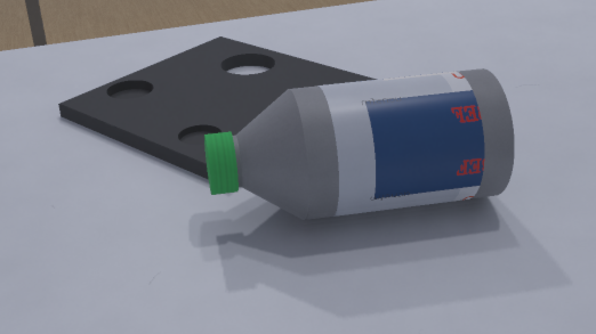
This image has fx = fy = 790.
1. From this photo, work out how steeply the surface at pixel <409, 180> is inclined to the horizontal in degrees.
About 85°
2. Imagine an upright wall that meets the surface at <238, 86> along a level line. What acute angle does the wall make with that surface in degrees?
About 90°
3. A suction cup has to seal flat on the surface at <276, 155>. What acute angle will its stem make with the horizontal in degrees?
About 25°
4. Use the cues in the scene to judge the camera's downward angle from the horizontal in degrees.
About 30°
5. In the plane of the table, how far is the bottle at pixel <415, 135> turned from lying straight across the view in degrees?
About 11°
